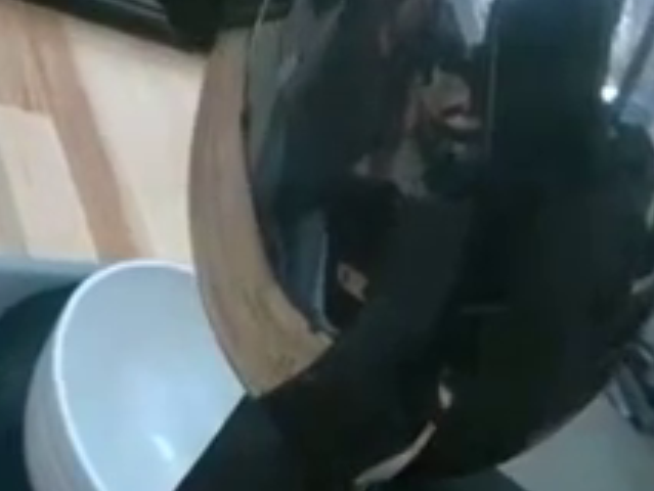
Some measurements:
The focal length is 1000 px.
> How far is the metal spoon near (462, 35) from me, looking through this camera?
Depth: 7.1 cm.
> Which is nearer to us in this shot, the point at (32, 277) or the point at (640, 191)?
Going with the point at (640, 191).
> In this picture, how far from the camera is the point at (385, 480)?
Close to 8.2 cm.
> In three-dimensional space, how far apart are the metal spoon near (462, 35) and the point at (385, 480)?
~3.6 cm
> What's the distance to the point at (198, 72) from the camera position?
Close to 72.8 cm.
